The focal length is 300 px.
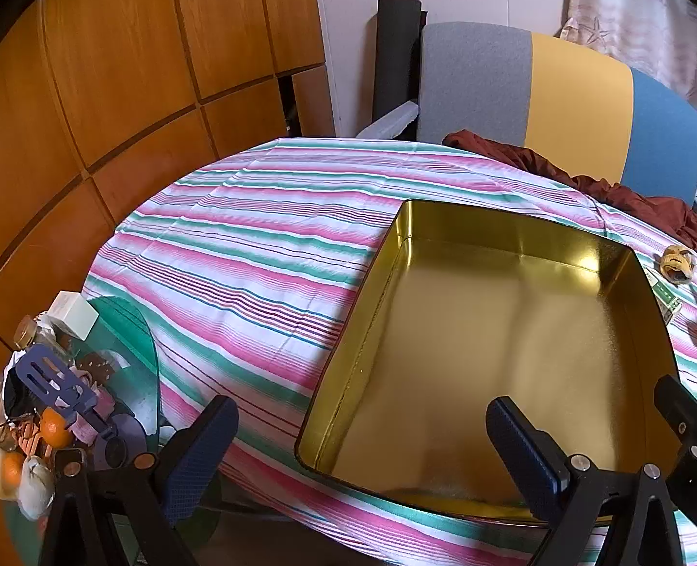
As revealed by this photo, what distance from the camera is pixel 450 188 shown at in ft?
1.350

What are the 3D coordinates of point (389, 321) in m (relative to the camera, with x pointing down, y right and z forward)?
(0.034, 0.036, 0.260)

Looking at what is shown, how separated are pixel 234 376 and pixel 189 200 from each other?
1.437 ft

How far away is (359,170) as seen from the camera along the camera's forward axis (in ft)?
1.596

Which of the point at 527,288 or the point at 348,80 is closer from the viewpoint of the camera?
the point at 527,288

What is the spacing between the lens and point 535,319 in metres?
0.238

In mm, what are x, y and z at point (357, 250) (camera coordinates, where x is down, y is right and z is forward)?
(-37, 10, 337)

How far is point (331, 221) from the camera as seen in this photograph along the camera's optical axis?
38.4cm

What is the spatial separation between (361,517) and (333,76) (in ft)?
5.078

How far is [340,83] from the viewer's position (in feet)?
3.942

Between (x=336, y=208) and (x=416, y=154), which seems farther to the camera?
(x=416, y=154)

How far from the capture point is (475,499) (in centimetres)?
14.7

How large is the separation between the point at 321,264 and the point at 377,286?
0.309 feet

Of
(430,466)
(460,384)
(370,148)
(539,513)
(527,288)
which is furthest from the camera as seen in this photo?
(370,148)

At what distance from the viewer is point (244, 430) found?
20.0 centimetres

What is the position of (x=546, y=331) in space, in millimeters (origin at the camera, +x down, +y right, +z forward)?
(41, 181, 226)

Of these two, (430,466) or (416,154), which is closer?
(430,466)

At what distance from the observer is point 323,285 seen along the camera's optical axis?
0.302m

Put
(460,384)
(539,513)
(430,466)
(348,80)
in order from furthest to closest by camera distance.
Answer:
(348,80) > (460,384) > (430,466) > (539,513)

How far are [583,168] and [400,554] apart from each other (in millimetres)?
1099

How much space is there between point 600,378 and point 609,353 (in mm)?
34

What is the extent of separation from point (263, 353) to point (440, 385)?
0.498 ft

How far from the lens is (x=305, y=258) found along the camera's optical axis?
33.7 centimetres
